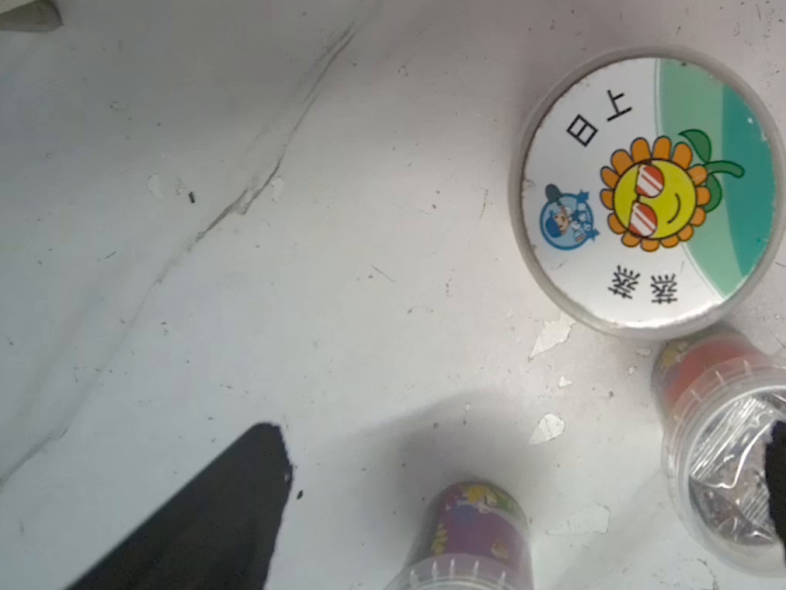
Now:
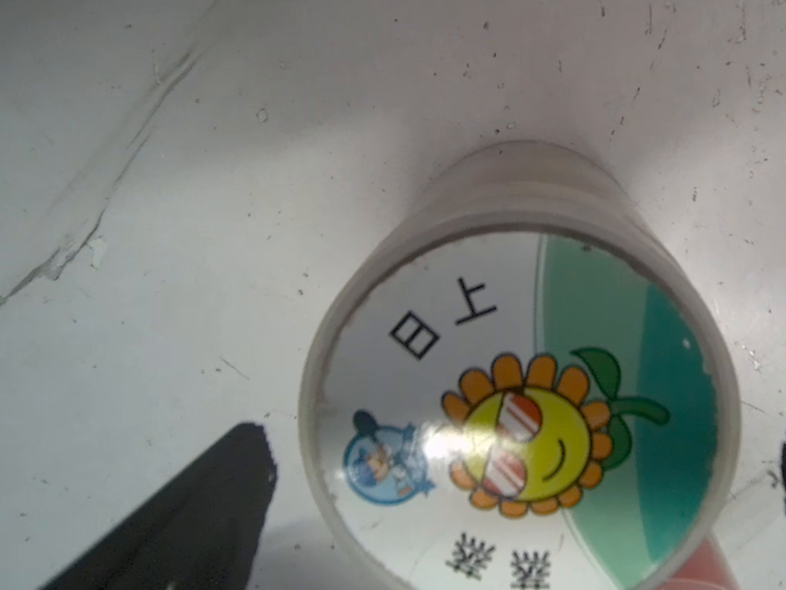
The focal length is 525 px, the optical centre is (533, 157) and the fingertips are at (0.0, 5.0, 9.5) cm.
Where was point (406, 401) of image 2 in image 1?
[578, 175]
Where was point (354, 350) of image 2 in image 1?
[544, 144]
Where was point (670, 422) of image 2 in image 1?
[745, 175]
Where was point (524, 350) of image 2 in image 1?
[650, 134]
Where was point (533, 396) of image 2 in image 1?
[657, 166]
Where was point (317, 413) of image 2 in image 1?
[521, 189]
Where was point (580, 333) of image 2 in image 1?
[684, 120]
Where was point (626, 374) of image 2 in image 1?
[714, 145]
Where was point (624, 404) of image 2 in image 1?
[714, 166]
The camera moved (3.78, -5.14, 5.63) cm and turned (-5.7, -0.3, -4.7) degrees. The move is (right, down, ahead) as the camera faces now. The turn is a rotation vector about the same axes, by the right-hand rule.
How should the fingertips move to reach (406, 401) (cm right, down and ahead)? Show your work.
In image 1: (578, 175)
Lens distortion: small
With the camera's turn undone = (578, 175) rotated by (5.7, 0.3, 4.7) degrees = (581, 127)
Disparity in y = 127 - 401 = -274 px
Pixels from centre = 127 - 157 = -30 px
Depth = (focal length * move down - pixels from centre * move ahead) / disparity = (525 * (-5.14) - (-30) * 5.63) / (-274) = (-2698.5 - (-168.9)) / (-274) = -2529.6 / (-274) = 9.2 cm
Right of the camera ~ -2.2 cm
Down from the camera ~ 4.0 cm
Offset = (right, down, depth) - fingertips = (-2.2, 4.0, 9.2) - (0.0, 5.0, 9.5) = (-2.2, -1.0, -0.3) cm
Between the fingers? maybe
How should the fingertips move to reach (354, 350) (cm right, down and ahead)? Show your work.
In image 1: (544, 144)
Lens distortion: small
With the camera's turn undone = (544, 144) rotated by (5.7, 0.3, 4.7) degrees = (550, 93)
Disparity in y = 93 - 350 = -257 px
Pixels from centre = 93 - 157 = -64 px
Depth = (focal length * move down - pixels from centre * move ahead) / disparity = (525 * (-5.14) - (-64) * 5.63) / (-257) = (-2698.5 - (-360.32)) / (-257) = -2338.18 / (-257) = 9.1 cm
Right of the camera ~ -3.1 cm
Down from the camera ~ 3.1 cm
Offset = (right, down, depth) - fingertips = (-3.1, 3.1, 9.1) - (0.0, 5.0, 9.5) = (-3.1, -1.9, -0.4) cm
Between the fingers? no
